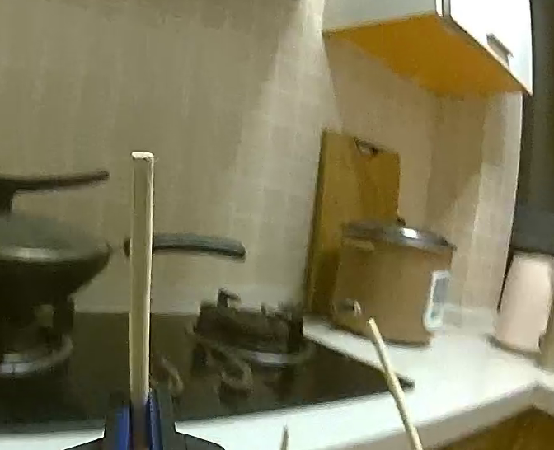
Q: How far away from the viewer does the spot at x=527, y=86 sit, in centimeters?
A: 128.1 cm
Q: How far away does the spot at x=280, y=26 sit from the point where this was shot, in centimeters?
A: 114.8 cm
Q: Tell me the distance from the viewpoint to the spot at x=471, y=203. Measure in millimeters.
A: 1467 mm
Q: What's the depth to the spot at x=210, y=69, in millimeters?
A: 1036 mm
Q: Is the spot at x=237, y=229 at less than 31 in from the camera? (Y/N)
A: N
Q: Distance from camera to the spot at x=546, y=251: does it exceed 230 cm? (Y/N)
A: N
